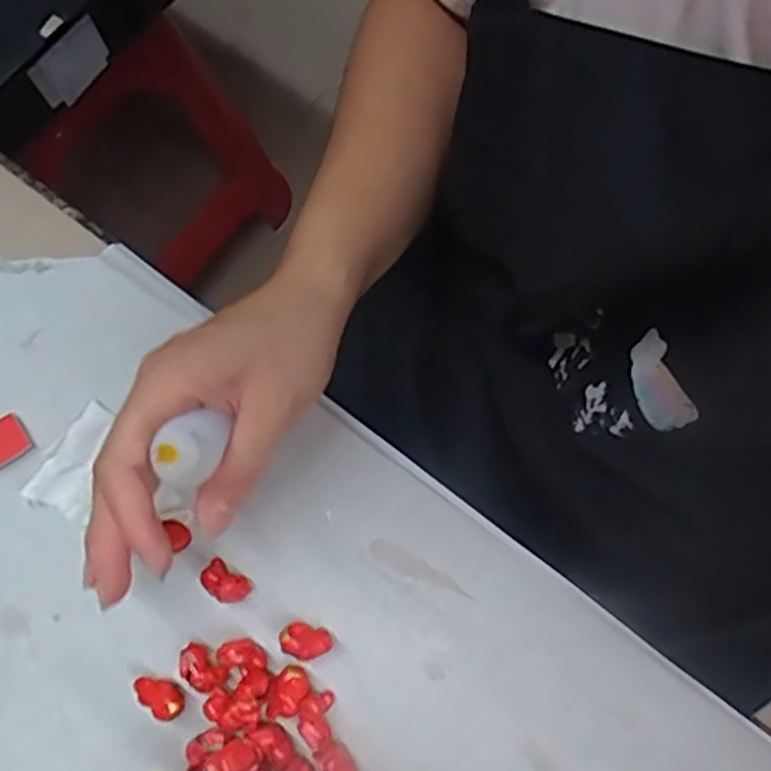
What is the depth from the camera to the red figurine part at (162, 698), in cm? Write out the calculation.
Edges: (136, 698), (185, 698)
True size across the view: about 2.0 cm
Size in pixels = 185 - 136 = 49 px
Focal length: about 750 px
Distance from the camera = focal length * true size / size in pixels = 750 * 2.0 / 49 = 30.6 cm
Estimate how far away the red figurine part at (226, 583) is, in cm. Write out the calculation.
Edges: (204, 568), (246, 598)
True size across the view: about 2.2 cm
Size in pixels = sqrt((246 - 204)^2 + (598 - 568)^2) = 52 px
Distance from the camera = focal length * true size / size in pixels = 750 * 2.2 / 52 = 31.7 cm
